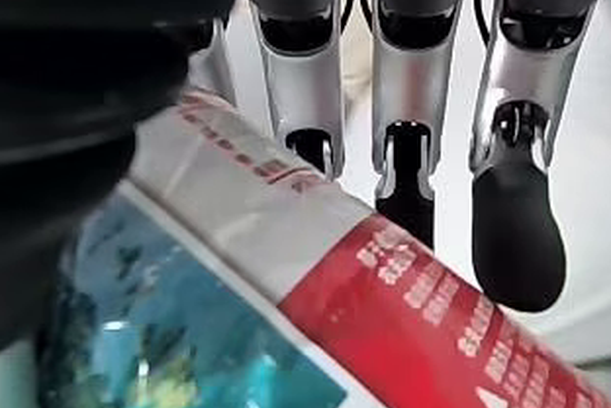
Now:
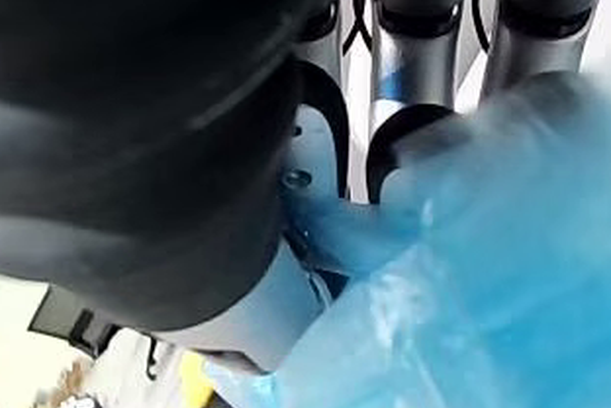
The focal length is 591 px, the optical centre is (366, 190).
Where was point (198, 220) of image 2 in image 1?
on the gripper
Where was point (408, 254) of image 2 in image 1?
out of view
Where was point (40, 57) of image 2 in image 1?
on the gripper
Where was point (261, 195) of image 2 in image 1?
on the gripper
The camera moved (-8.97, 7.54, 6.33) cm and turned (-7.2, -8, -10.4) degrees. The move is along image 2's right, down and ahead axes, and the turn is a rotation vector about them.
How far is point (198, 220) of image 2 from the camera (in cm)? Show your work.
Match in image 1: it moves with the camera, so can't triangulate
Estimated depth: about 6.8 cm
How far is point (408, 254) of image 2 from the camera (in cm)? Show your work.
Match in image 1: out of view, so can't triangulate
Estimated depth: about 10.4 cm
